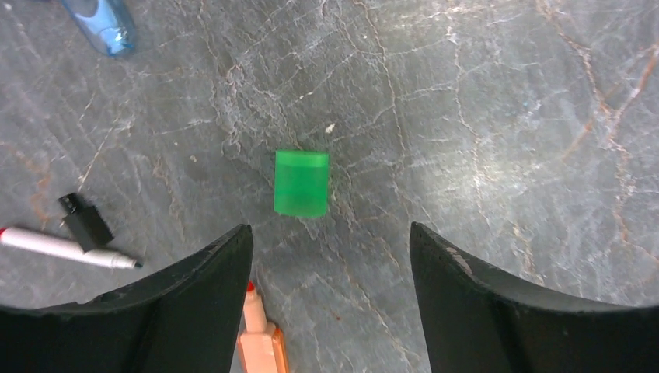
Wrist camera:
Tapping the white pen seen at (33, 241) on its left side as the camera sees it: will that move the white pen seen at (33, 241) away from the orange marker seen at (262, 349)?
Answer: no
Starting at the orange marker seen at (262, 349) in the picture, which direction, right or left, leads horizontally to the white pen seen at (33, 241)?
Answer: left
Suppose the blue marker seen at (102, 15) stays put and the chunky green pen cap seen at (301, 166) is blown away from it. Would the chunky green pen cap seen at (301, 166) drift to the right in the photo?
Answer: yes
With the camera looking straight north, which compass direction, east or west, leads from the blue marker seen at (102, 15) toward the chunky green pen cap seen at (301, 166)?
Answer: east
